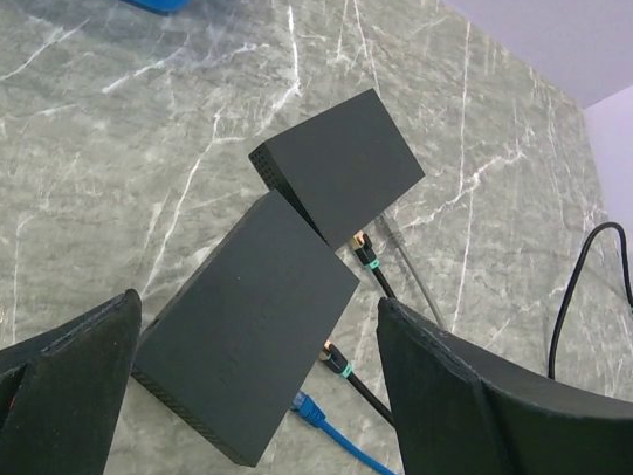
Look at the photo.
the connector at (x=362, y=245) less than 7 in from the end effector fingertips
No
